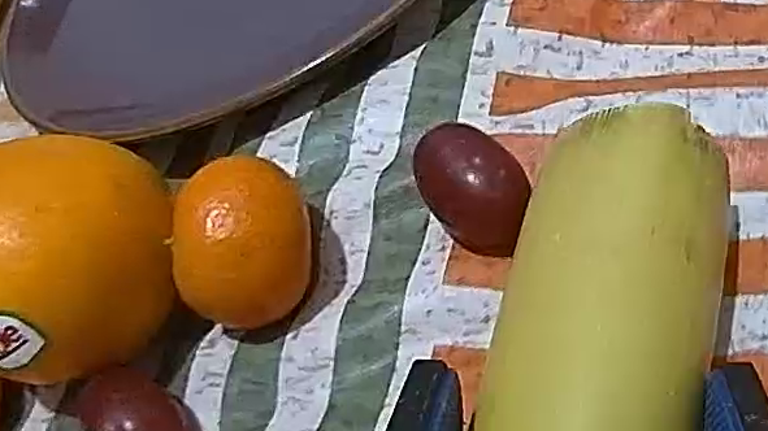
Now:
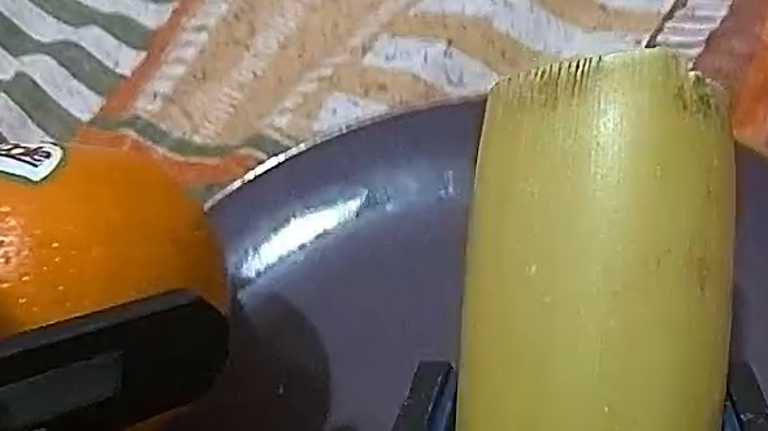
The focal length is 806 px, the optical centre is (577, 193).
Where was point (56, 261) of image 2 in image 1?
moved
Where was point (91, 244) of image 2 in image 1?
moved
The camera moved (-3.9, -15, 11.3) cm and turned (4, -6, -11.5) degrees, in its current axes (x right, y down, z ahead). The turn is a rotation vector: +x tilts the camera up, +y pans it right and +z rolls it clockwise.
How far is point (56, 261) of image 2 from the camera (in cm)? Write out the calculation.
In image 1: it moved, so can't triangulate
Depth by eye ≈ 10.1 cm
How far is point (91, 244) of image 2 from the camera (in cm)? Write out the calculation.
In image 1: it moved, so can't triangulate
Depth by eye ≈ 10.5 cm
